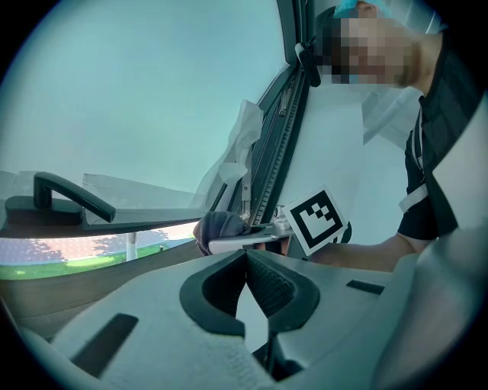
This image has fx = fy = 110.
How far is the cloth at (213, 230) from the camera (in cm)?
18.1
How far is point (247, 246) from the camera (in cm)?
14.2
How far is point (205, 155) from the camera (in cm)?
28.9
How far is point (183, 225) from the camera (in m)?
0.285
